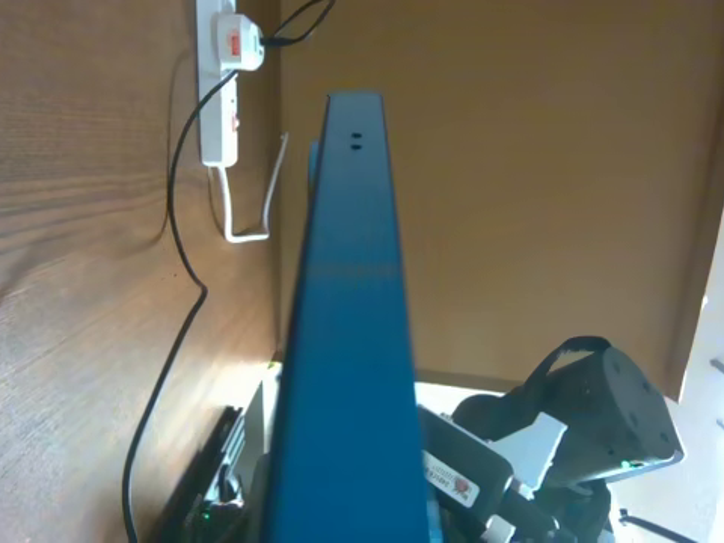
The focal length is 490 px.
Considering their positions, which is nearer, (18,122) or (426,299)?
(18,122)

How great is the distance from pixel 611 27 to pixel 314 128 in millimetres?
537

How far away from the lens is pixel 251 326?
0.78 m

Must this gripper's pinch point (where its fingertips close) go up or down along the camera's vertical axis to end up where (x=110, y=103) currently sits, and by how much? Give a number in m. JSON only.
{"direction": "up", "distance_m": 0.155}

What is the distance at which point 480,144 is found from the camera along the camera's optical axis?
34.68 inches

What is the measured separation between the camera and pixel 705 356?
278.4cm

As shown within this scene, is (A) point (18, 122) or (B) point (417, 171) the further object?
(B) point (417, 171)

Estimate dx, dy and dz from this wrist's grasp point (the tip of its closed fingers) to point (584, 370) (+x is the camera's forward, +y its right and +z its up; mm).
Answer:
(149, 113, -15)

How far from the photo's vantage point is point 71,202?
310 mm

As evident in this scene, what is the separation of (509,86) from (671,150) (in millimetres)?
304

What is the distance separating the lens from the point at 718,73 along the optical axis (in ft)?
2.70

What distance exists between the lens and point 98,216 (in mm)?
341

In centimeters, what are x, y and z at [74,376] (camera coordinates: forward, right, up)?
(32.4, -19.3, -7.0)

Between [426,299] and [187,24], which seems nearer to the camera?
[187,24]

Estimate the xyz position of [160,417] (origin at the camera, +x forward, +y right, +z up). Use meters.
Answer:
(0.464, -0.193, -0.139)

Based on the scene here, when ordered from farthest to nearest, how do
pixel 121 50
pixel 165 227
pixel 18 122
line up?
pixel 165 227, pixel 121 50, pixel 18 122

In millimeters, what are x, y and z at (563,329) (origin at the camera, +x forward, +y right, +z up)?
(940, 385, -111)

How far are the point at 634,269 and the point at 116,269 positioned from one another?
2.858ft

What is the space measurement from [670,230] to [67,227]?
941 mm

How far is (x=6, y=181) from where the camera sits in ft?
0.84

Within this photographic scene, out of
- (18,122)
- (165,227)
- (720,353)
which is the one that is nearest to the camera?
(18,122)

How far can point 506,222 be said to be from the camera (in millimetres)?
906

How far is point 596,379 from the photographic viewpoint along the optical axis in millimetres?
235

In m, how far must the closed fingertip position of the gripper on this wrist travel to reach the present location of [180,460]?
0.49

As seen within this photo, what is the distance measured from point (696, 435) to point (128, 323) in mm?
3456

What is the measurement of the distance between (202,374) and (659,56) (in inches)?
34.62

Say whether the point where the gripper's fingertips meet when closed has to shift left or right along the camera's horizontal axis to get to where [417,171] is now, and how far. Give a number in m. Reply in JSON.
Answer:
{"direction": "right", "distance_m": 0.103}
